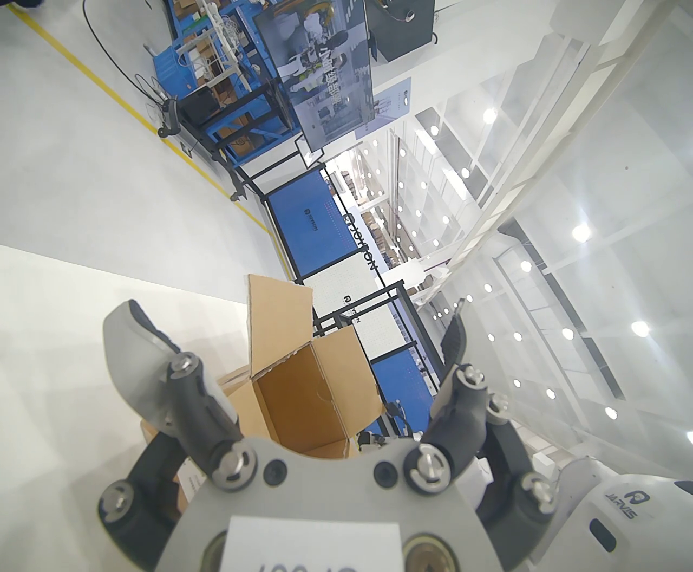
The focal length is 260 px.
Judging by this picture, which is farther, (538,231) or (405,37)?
(538,231)

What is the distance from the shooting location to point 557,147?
380.0 cm

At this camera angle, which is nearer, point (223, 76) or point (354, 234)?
point (223, 76)

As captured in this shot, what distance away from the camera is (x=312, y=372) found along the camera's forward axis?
0.58m

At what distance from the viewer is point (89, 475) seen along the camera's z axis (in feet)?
0.76

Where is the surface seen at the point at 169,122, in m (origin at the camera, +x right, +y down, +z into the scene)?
(-1.253, -1.301, 1.927)

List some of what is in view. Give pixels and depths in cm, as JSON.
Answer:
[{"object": "box", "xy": [315, 390], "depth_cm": 57.7}]

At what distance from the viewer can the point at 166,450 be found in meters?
0.08

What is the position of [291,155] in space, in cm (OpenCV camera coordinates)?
(-51.6, -172.3, 328.0)

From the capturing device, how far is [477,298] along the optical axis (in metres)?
6.25

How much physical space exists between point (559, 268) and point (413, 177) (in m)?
3.33

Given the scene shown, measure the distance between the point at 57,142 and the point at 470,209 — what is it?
5.82 metres

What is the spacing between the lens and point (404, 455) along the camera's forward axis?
0.199 feet

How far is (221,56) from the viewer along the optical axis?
2.38 metres

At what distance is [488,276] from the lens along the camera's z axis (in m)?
6.10

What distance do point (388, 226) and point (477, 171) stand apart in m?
2.08

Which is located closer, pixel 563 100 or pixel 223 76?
pixel 223 76

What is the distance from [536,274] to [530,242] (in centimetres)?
66.5
